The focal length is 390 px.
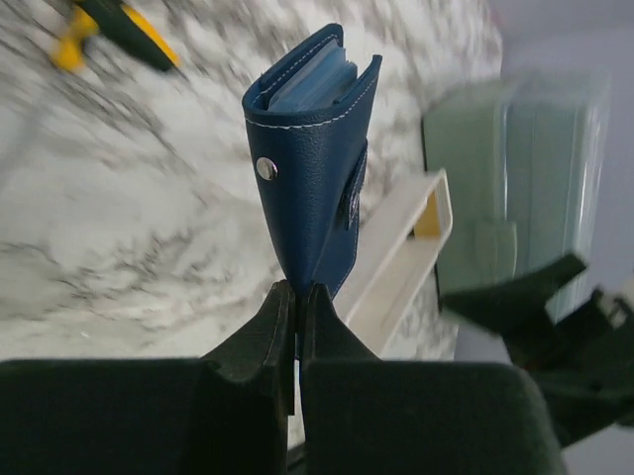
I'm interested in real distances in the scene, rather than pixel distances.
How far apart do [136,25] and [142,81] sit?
0.110ft

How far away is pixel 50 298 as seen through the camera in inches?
8.77

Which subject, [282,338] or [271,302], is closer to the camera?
[282,338]

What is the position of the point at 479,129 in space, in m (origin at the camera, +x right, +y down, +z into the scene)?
(0.209, -0.148, 0.506)

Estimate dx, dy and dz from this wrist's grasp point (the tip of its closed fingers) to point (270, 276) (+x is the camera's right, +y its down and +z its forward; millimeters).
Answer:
(-40, 13, 217)

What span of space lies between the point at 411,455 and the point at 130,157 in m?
0.263

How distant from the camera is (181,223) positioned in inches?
11.15

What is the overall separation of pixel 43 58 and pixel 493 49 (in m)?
0.829

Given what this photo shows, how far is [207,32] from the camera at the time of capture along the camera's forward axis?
0.910ft

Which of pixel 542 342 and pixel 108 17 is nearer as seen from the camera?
pixel 108 17

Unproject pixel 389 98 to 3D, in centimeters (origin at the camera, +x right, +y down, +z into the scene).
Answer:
(8.8, -18.3, 49.2)

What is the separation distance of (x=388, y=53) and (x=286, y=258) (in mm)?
434

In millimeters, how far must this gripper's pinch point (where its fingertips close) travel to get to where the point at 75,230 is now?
162

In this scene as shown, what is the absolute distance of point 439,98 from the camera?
60.9 centimetres

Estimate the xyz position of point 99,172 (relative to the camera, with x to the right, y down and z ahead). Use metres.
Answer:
(-0.134, -0.042, 0.234)

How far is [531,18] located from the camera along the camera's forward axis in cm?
76.3

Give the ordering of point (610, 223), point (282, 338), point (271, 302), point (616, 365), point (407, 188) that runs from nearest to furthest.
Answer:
1. point (282, 338)
2. point (271, 302)
3. point (616, 365)
4. point (407, 188)
5. point (610, 223)

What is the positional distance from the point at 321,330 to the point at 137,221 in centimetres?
20.6

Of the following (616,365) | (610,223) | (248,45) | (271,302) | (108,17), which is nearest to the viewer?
(271,302)

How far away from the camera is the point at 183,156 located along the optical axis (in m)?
0.277

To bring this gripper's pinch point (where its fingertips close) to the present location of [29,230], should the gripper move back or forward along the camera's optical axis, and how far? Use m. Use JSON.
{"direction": "forward", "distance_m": 0.061}

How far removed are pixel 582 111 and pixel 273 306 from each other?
490mm

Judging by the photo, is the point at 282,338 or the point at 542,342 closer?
the point at 282,338

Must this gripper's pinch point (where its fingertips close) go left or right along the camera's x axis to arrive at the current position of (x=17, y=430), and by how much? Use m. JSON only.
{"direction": "left", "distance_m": 0.017}

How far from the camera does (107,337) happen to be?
253mm

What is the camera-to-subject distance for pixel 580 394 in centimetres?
25.1

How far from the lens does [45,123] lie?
0.209m
